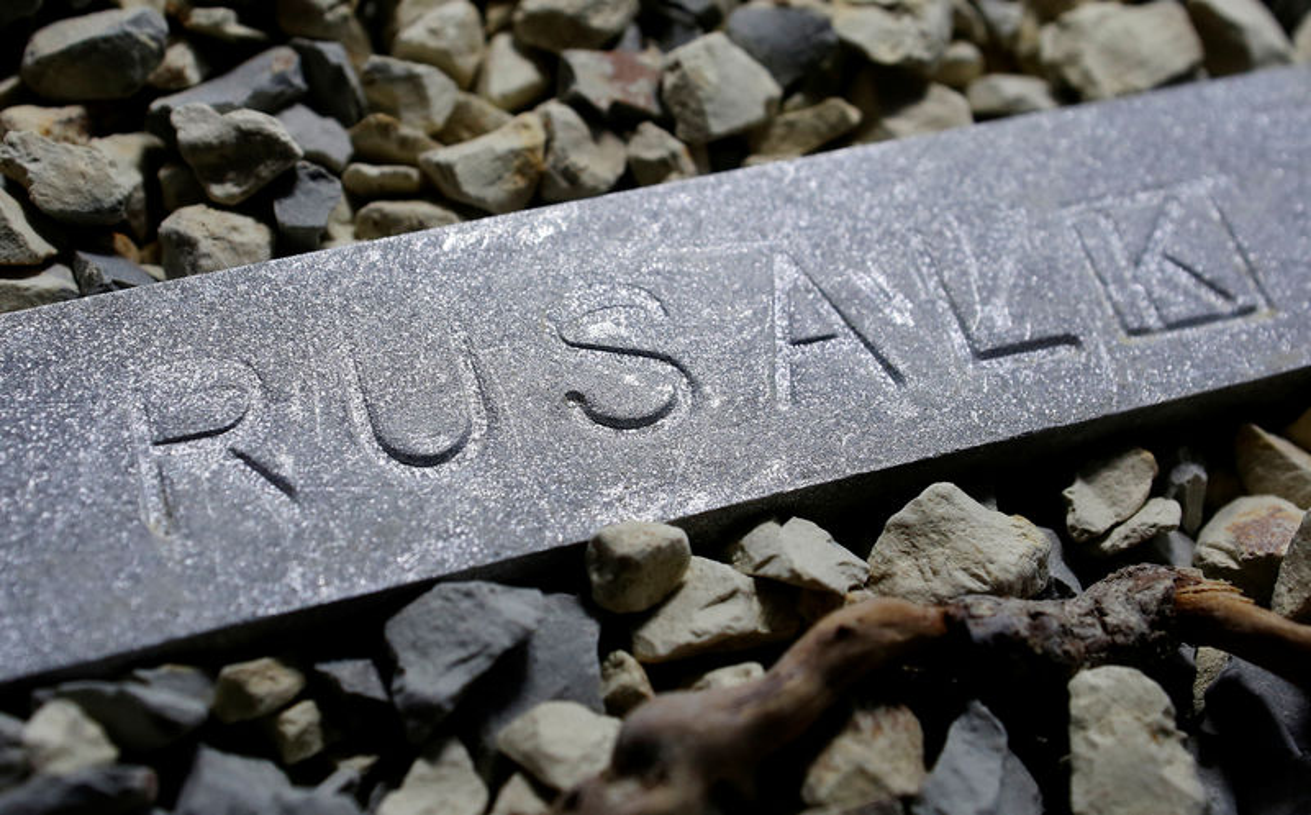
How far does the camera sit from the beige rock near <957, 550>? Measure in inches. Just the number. 8.5
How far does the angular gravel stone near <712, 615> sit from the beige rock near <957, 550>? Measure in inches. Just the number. 1.3
